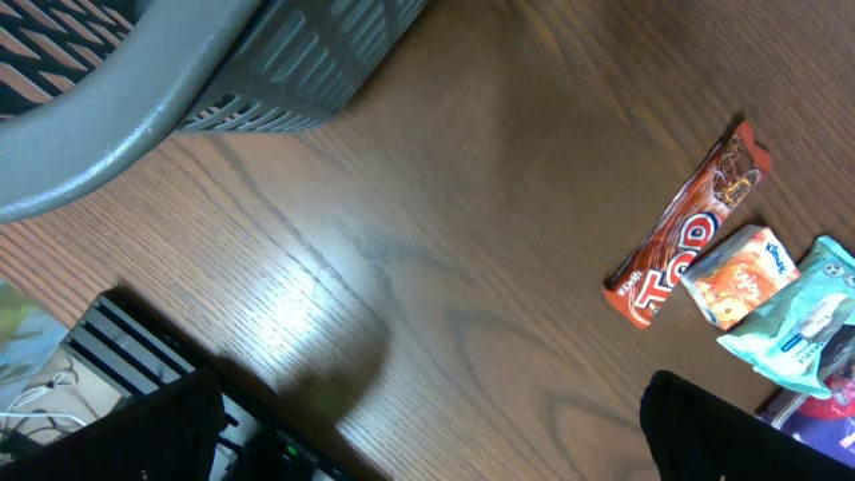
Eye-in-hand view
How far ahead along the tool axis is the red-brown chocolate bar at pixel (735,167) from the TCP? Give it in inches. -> 10.1 in
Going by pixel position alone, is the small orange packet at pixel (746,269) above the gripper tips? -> yes
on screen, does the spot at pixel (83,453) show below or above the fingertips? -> below
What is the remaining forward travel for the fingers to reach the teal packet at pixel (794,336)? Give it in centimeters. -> 19.7 cm
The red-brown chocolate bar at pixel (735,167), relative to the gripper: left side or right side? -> right
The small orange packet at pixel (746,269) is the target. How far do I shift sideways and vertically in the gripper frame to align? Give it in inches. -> 9.6 in right and 3.7 in down
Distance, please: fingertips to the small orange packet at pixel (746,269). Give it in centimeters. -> 34.2 cm
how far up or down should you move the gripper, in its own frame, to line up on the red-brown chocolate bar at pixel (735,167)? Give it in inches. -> 0.9 in down
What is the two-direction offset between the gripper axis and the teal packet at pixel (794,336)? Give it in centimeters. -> 28.2 cm right and 14.0 cm down
